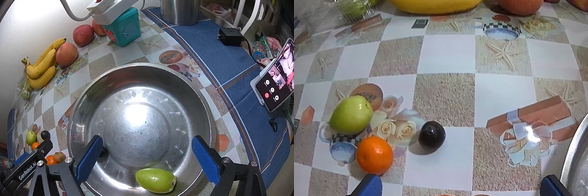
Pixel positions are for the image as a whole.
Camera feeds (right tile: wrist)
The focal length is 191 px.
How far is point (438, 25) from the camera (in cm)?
24.6
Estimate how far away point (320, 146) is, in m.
0.196
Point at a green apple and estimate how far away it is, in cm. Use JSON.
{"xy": [351, 115], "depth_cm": 17.2}
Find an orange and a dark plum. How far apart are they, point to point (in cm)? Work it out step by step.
Orange: at (374, 155), depth ≈ 15.7 cm
Dark plum: at (431, 135), depth ≈ 16.8 cm
Gap in the image plane ≈ 5.4 cm
Depth gap = 16.8 - 15.7 = 1.1 cm
Distance = √(gap in the image plane² + depth gap²) = √(5.4² + 1.1²) = 5.5 cm
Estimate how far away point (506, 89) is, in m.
0.202
